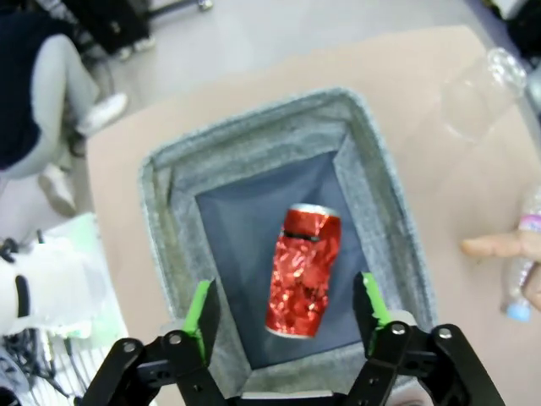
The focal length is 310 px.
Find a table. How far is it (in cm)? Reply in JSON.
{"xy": [422, 75], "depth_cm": 34.5}
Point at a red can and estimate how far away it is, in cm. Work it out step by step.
Pixel: (303, 270)
Opposite edges: (291, 337), (314, 206)
Apparent size = √((314 - 291)² + (337 - 206)²) = 133 px
Real size ≈ 12.3 cm
Distance from the camera = focal length × real size / apparent size = 310 × 12.3 / 133 = 28.7 cm
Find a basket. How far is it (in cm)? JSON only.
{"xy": [244, 135], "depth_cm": 31.4}
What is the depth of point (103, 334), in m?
0.466
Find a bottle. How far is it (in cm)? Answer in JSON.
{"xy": [517, 278], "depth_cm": 27.7}
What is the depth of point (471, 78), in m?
0.325
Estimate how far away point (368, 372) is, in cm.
7.8
